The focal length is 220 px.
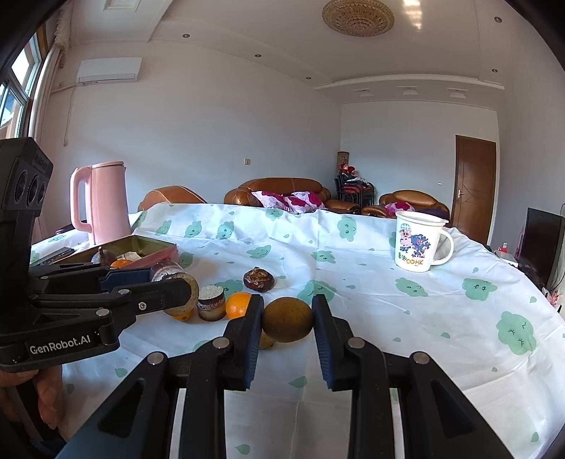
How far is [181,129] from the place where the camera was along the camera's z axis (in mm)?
2317

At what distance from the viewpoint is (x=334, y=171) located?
4602 mm

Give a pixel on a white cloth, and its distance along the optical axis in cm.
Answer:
(355,255), 41.1 cm

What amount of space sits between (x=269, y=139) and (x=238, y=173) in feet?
2.682

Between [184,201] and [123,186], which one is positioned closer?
[123,186]

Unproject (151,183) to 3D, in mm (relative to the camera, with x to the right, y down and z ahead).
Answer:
(-1524, -559, 2190)

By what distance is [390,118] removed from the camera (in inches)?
146.68

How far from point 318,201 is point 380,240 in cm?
299.6

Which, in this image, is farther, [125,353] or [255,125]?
[255,125]

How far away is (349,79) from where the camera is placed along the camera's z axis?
127.75 inches

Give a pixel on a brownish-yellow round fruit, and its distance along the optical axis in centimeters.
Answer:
(288, 320), 9.9 centimeters

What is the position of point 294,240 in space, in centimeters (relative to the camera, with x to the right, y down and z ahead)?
(2.7, 2.4, 47.6)

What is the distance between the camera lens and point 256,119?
3.064m

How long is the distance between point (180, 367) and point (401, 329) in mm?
215

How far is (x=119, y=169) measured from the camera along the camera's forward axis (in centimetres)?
45.6

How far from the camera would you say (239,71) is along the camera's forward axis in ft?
8.643

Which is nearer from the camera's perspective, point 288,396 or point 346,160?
point 288,396

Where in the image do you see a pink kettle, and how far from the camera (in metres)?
[101, 202], 0.423 metres

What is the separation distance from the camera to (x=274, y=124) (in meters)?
3.317

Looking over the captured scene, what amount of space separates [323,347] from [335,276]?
0.246m
